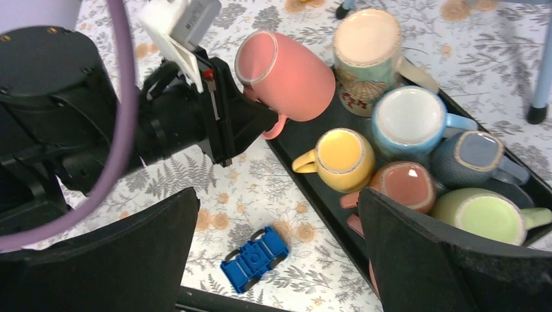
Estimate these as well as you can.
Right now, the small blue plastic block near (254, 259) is 12 in from the gripper tips.
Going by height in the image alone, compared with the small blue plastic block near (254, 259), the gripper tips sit higher.
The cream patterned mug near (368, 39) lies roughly 10 in from the fingertips.
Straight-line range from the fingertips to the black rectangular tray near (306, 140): 12 in.
